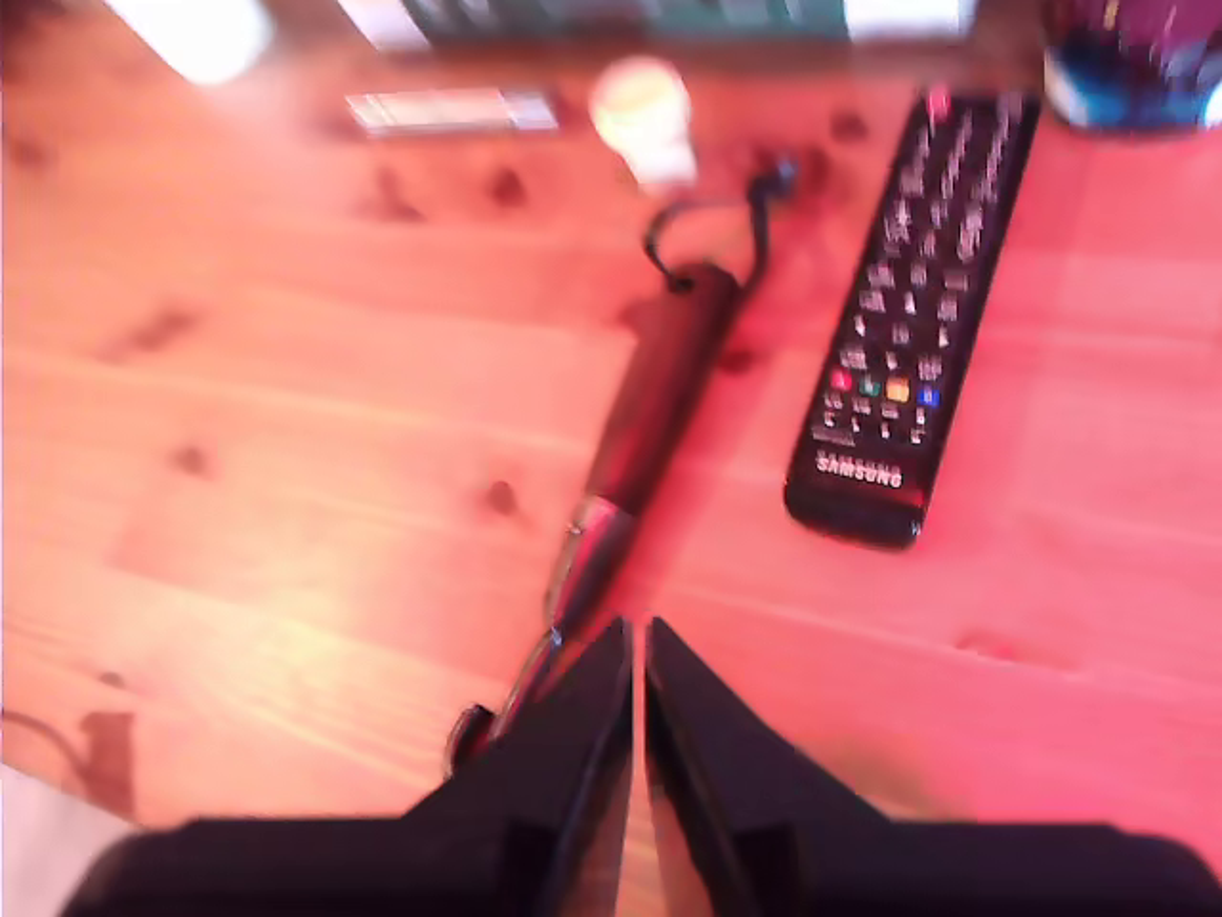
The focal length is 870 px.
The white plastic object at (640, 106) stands 4 centimeters high.
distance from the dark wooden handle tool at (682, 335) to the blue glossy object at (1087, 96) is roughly 16 centimeters
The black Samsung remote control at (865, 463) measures 4 centimeters across.
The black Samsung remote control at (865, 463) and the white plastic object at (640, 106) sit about 17 centimeters from each other.
